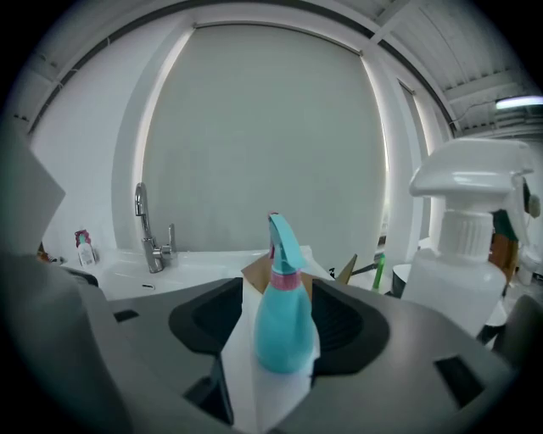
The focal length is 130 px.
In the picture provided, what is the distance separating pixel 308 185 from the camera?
640 mm

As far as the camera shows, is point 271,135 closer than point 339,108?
Yes

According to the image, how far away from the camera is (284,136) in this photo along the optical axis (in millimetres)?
584

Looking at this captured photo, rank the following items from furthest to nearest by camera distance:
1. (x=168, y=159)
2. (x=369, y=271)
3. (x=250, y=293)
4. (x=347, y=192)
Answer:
1. (x=369, y=271)
2. (x=347, y=192)
3. (x=168, y=159)
4. (x=250, y=293)

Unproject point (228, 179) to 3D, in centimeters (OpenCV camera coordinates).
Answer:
(-20.4, -16.8, 55.5)

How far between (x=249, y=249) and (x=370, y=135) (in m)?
1.106

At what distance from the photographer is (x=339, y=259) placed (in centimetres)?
74.9

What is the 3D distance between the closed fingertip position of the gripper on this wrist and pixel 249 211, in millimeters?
502

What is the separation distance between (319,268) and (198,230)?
529 millimetres

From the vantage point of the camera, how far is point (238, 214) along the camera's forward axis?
0.583 m

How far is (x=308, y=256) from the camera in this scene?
41.3 centimetres

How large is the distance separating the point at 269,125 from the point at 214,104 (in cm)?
30.6

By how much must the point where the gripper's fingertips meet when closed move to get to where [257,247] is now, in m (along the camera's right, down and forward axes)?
(-0.071, 0.100, 0.511)

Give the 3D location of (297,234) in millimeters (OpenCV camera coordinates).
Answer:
(126, 96, 661)

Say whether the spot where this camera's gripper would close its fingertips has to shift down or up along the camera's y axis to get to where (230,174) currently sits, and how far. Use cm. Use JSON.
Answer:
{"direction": "up", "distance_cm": 24.5}

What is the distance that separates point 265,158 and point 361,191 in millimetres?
636

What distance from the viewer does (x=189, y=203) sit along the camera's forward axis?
1.728ft

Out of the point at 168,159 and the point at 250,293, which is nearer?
the point at 250,293

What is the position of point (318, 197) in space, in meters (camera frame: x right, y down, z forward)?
(0.243, -0.098, 0.661)

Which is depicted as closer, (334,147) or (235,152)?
(235,152)

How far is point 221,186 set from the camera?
0.551m

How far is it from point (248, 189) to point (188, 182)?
28.1 centimetres

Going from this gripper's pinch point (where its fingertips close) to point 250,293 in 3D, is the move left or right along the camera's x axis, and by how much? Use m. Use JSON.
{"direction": "left", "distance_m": 0.049}

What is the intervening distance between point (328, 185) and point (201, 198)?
0.653 metres

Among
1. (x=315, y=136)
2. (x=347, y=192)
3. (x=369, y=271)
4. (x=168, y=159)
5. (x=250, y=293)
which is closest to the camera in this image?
(x=250, y=293)

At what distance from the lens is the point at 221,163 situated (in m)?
0.539

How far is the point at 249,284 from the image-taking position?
31.8 centimetres
